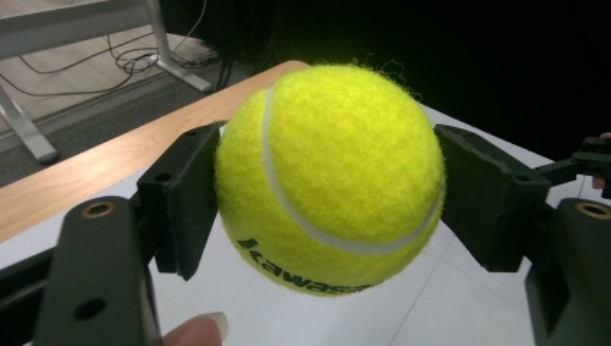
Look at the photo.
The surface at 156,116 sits 61 inches from the camera.
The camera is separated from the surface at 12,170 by 48 inches.
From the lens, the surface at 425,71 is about 42 inches away.
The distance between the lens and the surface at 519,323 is 10 inches.
